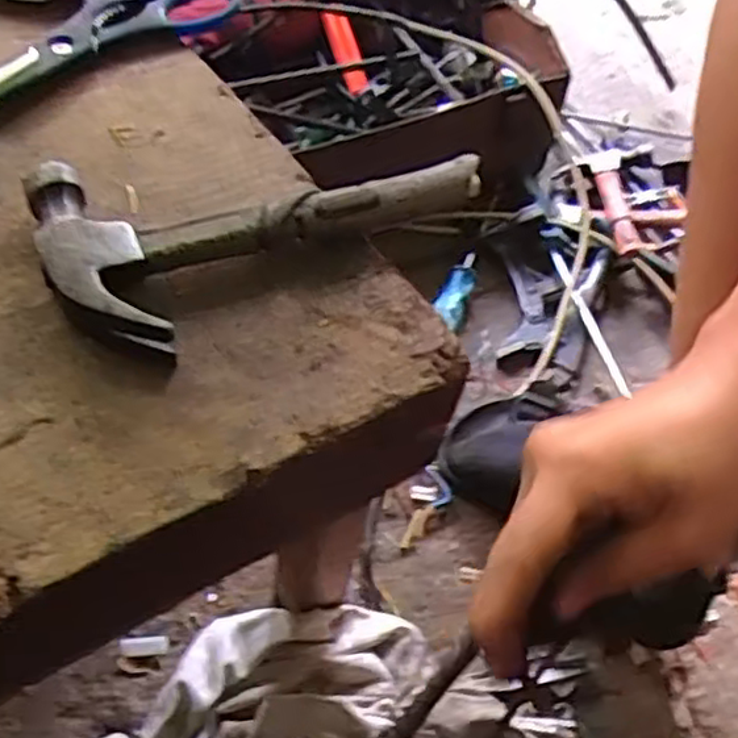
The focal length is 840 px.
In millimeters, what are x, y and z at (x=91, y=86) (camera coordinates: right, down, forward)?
(-146, -149, 433)

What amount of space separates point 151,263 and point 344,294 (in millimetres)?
84

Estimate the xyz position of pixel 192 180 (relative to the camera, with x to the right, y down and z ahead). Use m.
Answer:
(-0.086, -0.092, 0.404)

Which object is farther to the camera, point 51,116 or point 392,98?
point 392,98

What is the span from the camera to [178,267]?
14.12 inches

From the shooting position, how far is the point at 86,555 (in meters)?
0.282

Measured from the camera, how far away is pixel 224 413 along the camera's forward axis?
1.076 feet

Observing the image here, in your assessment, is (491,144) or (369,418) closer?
(369,418)

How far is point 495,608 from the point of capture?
28.0 centimetres

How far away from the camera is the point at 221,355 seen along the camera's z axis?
13.50 inches

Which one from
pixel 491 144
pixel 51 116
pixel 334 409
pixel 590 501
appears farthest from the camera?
pixel 491 144

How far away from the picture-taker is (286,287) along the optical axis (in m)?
0.369

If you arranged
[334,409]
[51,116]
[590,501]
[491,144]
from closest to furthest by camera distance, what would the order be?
[590,501]
[334,409]
[51,116]
[491,144]

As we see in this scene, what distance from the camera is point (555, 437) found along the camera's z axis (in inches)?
12.25

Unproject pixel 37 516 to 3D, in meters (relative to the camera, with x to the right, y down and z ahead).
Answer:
(-0.118, 0.052, 0.290)

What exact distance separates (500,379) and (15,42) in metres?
0.483

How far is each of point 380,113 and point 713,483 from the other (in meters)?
0.643

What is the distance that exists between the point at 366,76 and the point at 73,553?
0.682 metres

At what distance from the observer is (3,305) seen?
1.131 feet

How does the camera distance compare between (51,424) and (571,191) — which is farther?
(571,191)

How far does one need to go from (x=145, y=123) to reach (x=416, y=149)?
0.432 metres

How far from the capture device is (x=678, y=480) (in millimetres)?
292

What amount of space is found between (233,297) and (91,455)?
9.5 centimetres
